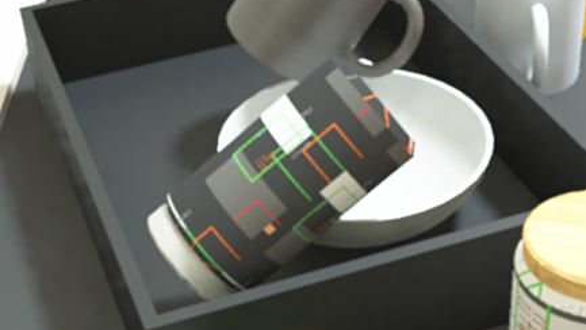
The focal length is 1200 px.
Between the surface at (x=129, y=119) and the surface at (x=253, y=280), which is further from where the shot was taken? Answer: the surface at (x=129, y=119)
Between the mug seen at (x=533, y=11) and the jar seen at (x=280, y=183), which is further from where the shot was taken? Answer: the mug
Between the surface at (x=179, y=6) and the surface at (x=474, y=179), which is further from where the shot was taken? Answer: the surface at (x=179, y=6)
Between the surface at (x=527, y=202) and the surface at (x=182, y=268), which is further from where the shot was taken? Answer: the surface at (x=527, y=202)
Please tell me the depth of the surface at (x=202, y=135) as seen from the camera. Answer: ~90.8 centimetres
